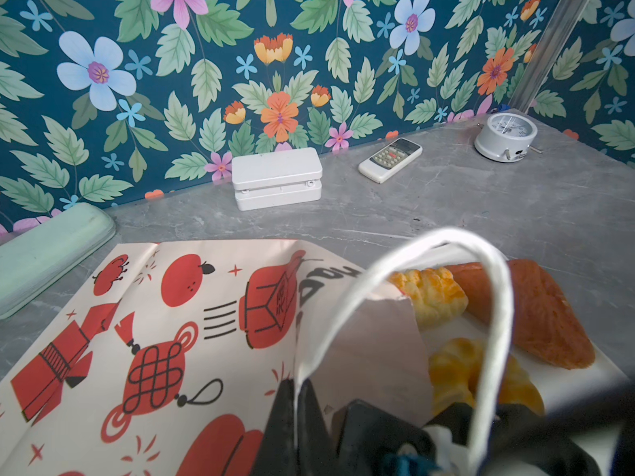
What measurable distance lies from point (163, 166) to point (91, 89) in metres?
0.14

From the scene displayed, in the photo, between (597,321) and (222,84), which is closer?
(597,321)

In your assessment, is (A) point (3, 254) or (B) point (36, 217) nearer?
(A) point (3, 254)

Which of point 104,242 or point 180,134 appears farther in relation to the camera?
point 180,134

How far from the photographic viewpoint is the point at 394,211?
1.456ft

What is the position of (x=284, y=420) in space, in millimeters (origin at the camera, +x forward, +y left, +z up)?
(72, 9, -46)

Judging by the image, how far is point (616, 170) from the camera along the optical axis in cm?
51.8

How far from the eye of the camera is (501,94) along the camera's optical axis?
67.9 cm

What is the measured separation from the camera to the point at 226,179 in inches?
19.94

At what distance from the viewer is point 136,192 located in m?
0.47

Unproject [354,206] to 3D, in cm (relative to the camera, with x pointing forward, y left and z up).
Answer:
(44.8, -5.7, 4.8)

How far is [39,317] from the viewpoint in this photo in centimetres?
30.9

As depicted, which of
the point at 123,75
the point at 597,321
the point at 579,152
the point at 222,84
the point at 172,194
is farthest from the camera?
the point at 579,152

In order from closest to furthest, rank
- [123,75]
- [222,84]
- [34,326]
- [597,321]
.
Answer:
1. [34,326]
2. [597,321]
3. [123,75]
4. [222,84]

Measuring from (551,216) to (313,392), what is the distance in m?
0.51

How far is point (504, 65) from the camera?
628 mm

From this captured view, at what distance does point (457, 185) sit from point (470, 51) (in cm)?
28.4

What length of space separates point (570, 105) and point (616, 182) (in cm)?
23.3

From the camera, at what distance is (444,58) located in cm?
55.6

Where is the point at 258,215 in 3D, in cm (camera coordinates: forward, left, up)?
(43.1, 9.7, 3.3)

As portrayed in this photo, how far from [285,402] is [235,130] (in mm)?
474

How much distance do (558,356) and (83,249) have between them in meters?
0.57

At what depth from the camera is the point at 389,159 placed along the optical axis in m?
0.51
